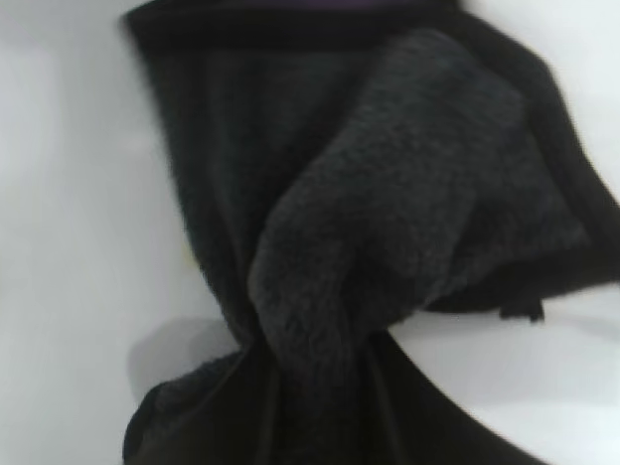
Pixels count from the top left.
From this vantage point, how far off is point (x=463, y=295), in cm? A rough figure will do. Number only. 13
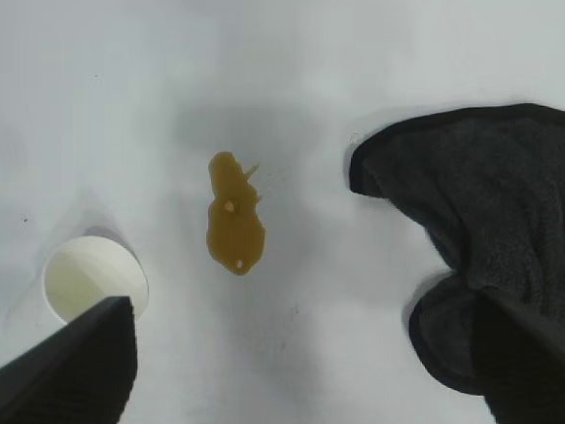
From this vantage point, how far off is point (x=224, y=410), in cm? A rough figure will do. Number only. 32
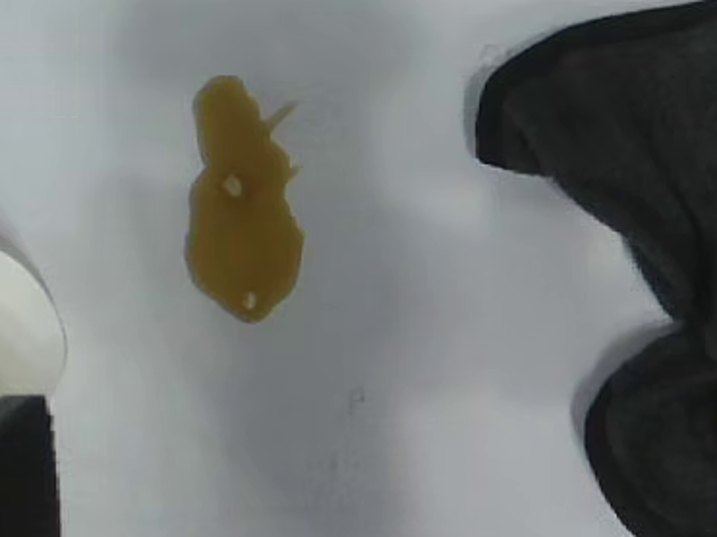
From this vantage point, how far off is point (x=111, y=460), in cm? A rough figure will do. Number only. 34
